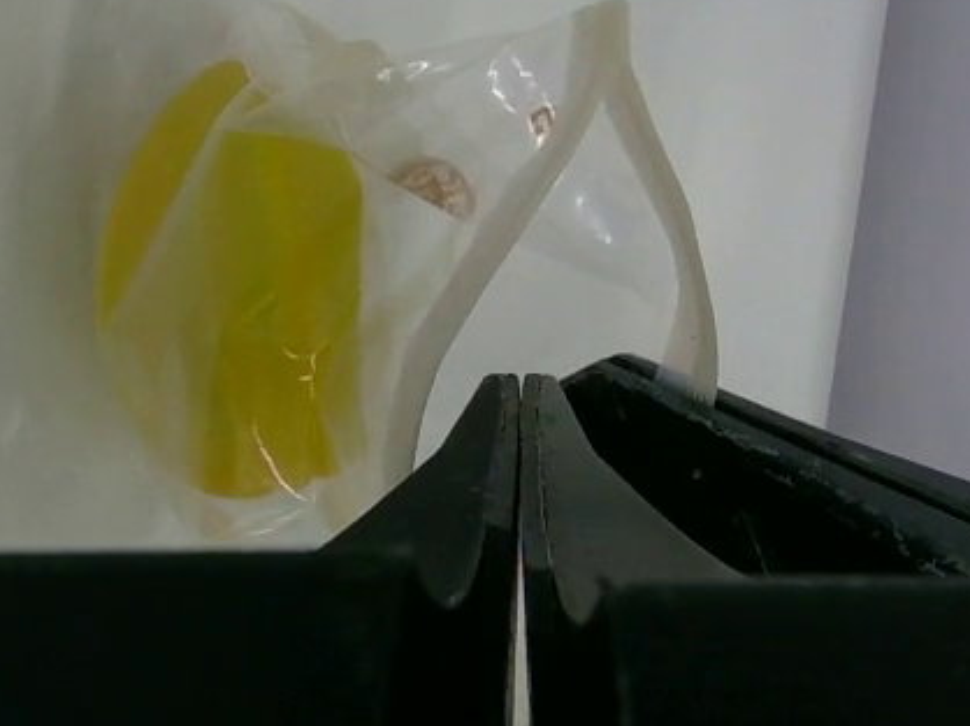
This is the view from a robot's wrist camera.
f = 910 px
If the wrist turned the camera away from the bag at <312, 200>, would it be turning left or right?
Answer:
Right.
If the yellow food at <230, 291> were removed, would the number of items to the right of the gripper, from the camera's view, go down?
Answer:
No.
